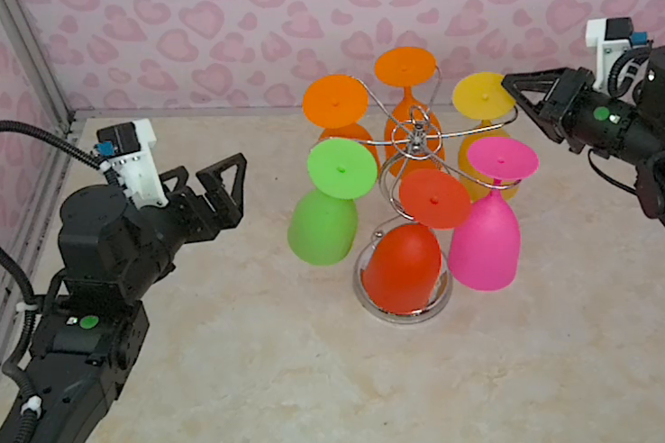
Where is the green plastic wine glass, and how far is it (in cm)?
(341, 171), 71.2 cm
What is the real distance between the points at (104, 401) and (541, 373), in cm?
60.0
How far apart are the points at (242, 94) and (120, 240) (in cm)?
68.4
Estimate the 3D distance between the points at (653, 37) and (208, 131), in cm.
79.1
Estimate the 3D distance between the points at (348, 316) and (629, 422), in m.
0.395
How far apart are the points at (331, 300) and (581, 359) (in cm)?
35.8
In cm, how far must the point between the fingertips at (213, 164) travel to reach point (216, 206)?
9.7
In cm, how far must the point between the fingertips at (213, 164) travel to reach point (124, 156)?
13.3
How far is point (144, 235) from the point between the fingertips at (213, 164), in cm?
14.5
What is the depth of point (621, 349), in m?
0.939
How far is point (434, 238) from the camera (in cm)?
74.7
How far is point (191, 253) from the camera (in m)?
1.035
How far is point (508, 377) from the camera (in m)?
0.914
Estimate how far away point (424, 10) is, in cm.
110.5
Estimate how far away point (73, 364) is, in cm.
54.1
